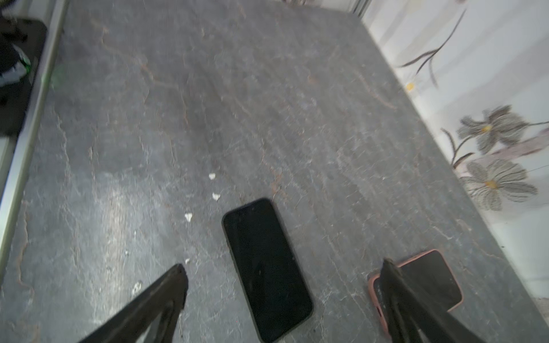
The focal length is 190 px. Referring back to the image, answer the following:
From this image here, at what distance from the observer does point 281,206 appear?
0.294 metres

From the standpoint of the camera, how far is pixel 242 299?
0.234 metres

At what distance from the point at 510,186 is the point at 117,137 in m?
0.700

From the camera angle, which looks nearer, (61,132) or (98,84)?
(61,132)

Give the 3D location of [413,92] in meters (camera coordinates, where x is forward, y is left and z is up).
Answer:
(0.533, -0.359, 0.186)

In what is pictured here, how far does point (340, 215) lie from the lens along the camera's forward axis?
312 millimetres

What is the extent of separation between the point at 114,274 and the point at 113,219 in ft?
0.189

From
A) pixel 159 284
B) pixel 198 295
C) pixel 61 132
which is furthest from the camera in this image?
pixel 61 132

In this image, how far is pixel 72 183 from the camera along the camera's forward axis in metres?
0.236

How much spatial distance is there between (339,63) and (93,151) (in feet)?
1.659

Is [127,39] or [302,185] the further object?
[127,39]

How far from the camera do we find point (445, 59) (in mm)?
459

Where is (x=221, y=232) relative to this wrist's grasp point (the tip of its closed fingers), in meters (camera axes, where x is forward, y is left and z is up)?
(0.164, 0.080, -0.034)

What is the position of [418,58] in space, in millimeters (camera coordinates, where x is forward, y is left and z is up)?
(514, -360, 264)

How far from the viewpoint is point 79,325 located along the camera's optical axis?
190mm

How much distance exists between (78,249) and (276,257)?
0.730 feet

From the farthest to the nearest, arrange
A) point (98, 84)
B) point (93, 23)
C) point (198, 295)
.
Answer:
1. point (93, 23)
2. point (98, 84)
3. point (198, 295)

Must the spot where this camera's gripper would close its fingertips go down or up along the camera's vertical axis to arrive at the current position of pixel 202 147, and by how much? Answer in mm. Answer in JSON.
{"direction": "up", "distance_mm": 74}

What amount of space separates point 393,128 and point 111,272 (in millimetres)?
522

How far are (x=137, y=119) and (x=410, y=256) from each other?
0.472 m

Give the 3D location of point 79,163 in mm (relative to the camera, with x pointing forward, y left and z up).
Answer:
(247, 258, 1)

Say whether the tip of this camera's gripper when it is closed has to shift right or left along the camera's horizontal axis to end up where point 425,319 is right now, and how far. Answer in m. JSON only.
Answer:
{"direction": "right", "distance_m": 0.049}

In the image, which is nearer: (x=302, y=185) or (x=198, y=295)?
(x=198, y=295)

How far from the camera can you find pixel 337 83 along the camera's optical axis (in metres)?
0.450

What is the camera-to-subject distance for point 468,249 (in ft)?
1.151

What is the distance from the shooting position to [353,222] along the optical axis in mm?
312

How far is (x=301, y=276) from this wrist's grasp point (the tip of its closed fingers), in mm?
181
